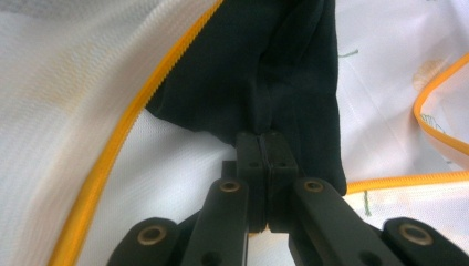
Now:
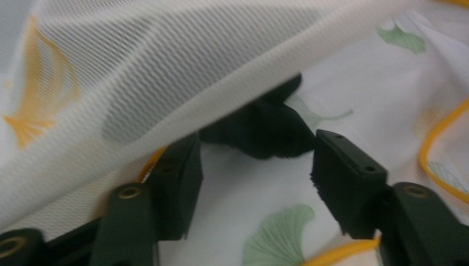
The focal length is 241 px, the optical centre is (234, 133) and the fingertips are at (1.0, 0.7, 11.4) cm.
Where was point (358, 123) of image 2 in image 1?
[361, 65]
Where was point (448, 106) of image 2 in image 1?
[449, 59]
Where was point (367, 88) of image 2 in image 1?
[375, 29]
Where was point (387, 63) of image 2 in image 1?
[397, 6]
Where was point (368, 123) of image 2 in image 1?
[371, 66]
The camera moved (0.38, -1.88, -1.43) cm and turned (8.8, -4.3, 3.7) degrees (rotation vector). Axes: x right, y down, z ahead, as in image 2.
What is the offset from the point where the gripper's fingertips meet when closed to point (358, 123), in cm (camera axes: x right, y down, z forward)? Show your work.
Match in image 1: (361, 65)
Lens distortion: small
Corrected for the turn = (361, 65) rotated by (-8.8, 4.3, -3.7) degrees = (377, 93)
Parallax in y = 93 − 123 = -30 px
Pixels from centre = 93 − 133 = -40 px
Depth = (focal length × move down − pixels from centre × move ahead) ÷ parallax = (241 × (-1.88) − (-40) × (-1.43)) ÷ (-30) = (-453.08 − 57.2) ÷ (-30) = -510.28 ÷ (-30) = 17.0 cm
Right of the camera = (x − centre x) × depth ÷ focal length = (358 − 234) × 17.0 ÷ 241 = 8.7 cm
Down from the camera = (y − centre y) × depth ÷ focal length = (123 − 133) × 17.0 ÷ 241 = -0.7 cm
Offset = (right, down, depth) − fingertips = (8.7, -0.7, 17.0) − (1.0, 0.7, 11.4) = (7.7, -1.4, 5.6) cm
Is that point where the fingertips would close? no
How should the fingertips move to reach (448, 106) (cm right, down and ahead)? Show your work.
Match in image 1: (449, 59)
Lens distortion: small
Corrected for the turn = (449, 59) rotated by (-8.8, 4.3, -3.7) degrees = (470, 80)
Parallax in y = 80 − 106 = -26 px
Pixels from centre = 80 − 133 = -53 px
Depth = (focal length × move down − pixels from centre × move ahead) ÷ parallax = (241 × (-1.88) − (-53) × (-1.43)) ÷ (-26) = (-453.08 − 75.79) ÷ (-26) = -528.87 ÷ (-26) = 20.3 cm
Right of the camera ≈ 18.2 cm
Down from the camera ≈ -2.2 cm
Offset = (right, down, depth) − fingertips = (18.2, -2.2, 20.3) − (1.0, 0.7, 11.4) = (17.2, -2.9, 8.9) cm
Is that point where the fingertips would close? no
